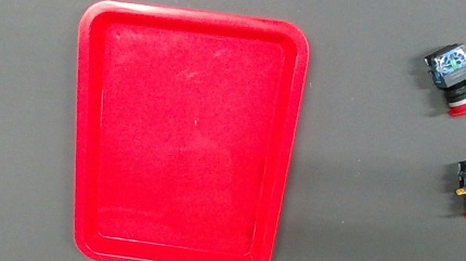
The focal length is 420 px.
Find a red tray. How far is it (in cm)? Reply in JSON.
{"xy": [190, 94], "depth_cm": 52.2}
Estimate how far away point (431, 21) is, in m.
0.481
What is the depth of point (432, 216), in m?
0.555
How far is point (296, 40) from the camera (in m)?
0.472
